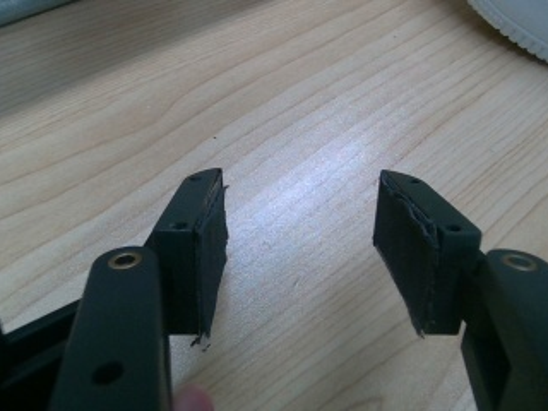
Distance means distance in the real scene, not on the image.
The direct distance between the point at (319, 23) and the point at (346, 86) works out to 4 centimetres.
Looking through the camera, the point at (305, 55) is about 17 centimetres away.
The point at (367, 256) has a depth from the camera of 13 centimetres.
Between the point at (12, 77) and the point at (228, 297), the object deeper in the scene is the point at (12, 77).
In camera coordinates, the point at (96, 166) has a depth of 13 centimetres.
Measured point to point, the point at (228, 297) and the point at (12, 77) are 12 centimetres apart.
